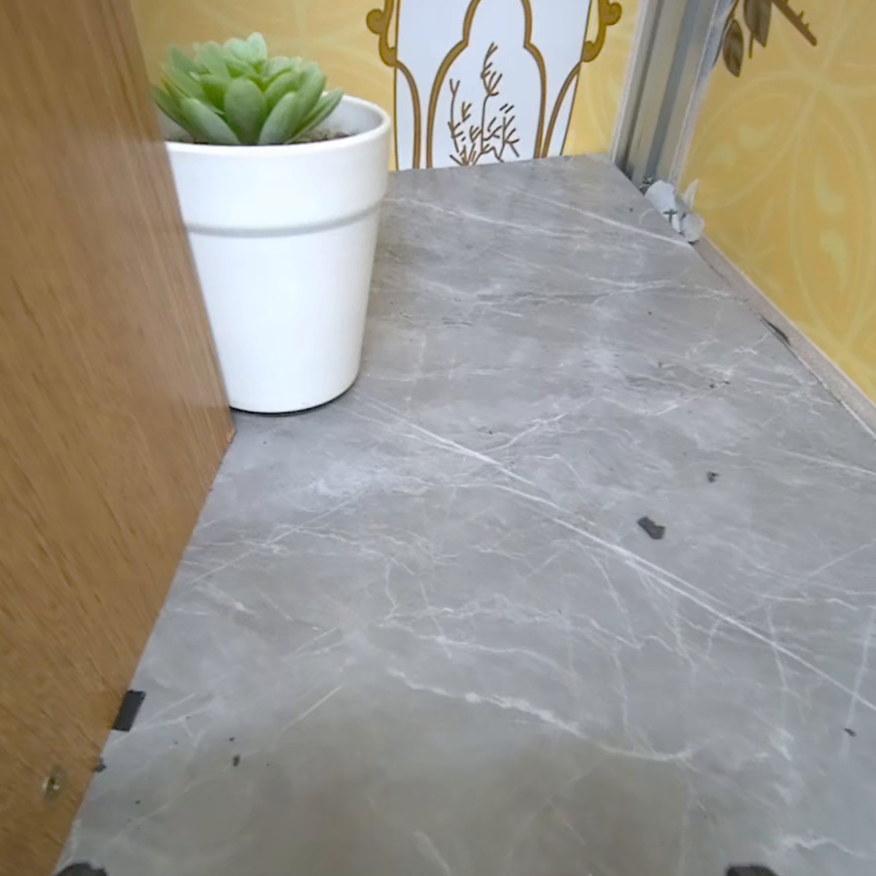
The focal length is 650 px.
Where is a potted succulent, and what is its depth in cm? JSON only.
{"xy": [283, 181], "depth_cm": 19.4}
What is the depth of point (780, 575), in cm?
21.9
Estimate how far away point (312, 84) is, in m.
0.210
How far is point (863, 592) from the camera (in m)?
0.217
